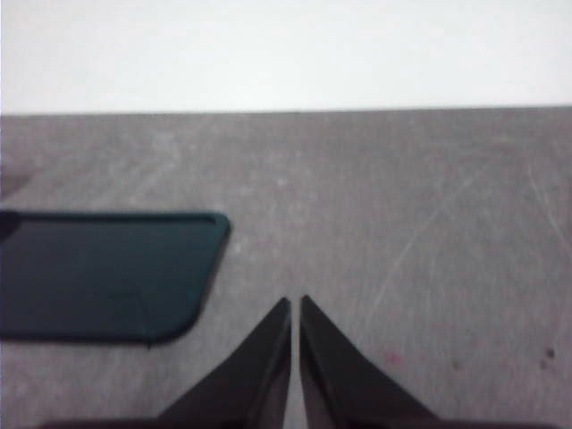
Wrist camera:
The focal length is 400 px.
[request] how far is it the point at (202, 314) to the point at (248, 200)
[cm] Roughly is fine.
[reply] I'd say 17 cm.
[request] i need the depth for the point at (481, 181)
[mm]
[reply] The depth is 455 mm.
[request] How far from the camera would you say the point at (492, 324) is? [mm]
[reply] Approximately 277 mm.
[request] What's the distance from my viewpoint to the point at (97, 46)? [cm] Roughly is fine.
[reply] I'd say 67 cm.
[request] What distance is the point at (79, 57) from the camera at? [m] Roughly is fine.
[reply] About 0.68 m from the camera.
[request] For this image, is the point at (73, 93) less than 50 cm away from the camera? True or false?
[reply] False
